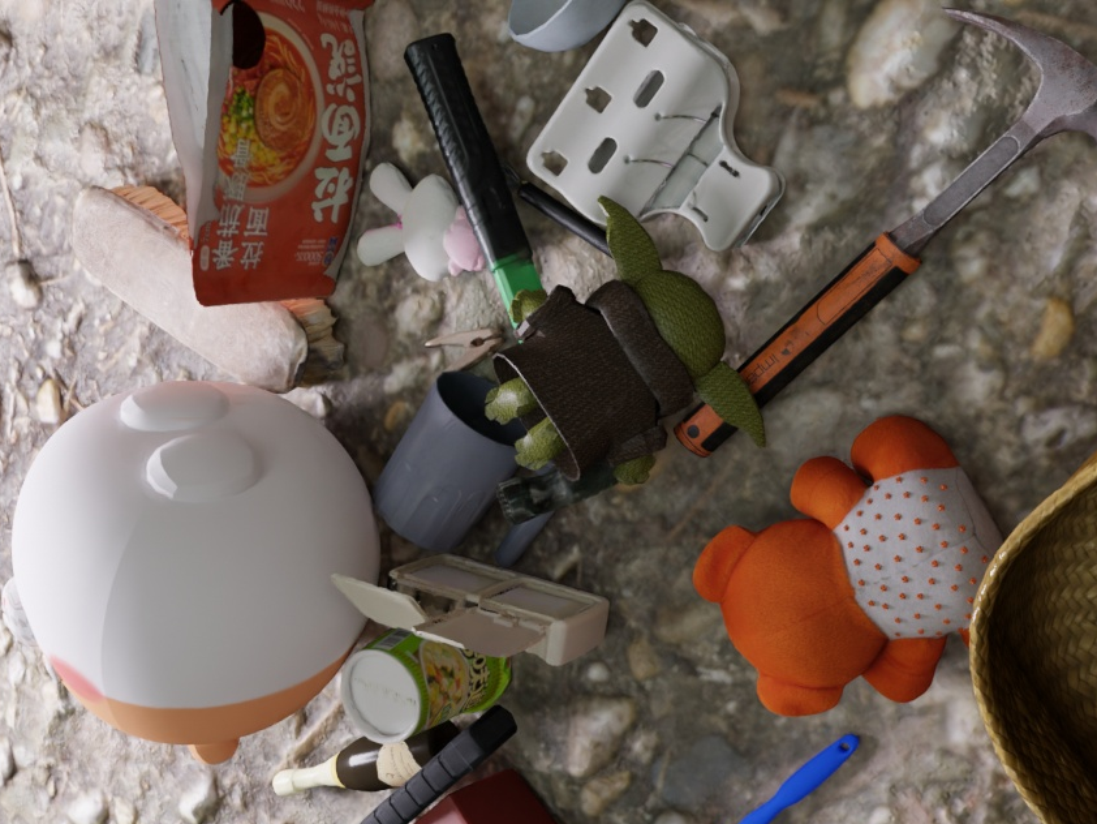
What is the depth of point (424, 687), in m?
0.838
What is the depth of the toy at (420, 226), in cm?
85.7
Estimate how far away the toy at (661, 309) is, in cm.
73.4
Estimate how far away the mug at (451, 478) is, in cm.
85.7
